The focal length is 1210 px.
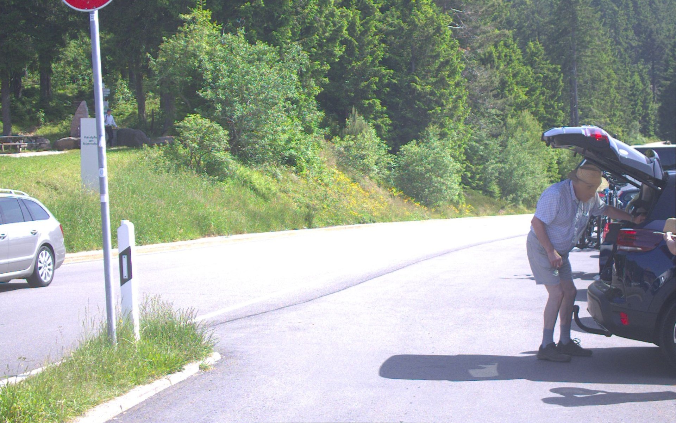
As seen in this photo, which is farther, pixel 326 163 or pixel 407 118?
pixel 407 118

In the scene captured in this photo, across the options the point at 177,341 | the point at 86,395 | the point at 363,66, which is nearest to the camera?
the point at 86,395

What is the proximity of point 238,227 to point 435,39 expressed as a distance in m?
40.8

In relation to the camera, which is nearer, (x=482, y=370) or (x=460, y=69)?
(x=482, y=370)

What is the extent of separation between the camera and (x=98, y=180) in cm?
3913

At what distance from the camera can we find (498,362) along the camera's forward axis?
1026 cm

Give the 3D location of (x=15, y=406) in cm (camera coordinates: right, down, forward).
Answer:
(-180, 112, 679)

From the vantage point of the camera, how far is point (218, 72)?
50.3m

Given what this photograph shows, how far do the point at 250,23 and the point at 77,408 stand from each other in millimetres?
54077

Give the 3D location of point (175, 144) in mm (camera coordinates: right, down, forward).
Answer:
(-7355, -2846, 55233)

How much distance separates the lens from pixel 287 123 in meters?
54.7

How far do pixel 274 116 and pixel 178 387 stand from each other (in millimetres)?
42853

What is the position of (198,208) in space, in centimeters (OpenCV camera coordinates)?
(-460, 3, 4053)

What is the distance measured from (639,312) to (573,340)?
4.08ft

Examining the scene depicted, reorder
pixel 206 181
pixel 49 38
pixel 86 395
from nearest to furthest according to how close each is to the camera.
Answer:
pixel 86 395 → pixel 206 181 → pixel 49 38

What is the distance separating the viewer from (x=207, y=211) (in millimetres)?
41073

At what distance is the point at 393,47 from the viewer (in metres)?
77.8

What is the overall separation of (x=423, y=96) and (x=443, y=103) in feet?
6.56

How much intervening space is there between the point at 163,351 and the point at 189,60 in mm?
44473

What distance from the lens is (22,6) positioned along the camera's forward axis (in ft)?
221

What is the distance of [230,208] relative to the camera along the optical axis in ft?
141

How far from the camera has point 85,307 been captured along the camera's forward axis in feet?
48.6

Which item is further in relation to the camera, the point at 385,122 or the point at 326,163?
the point at 385,122
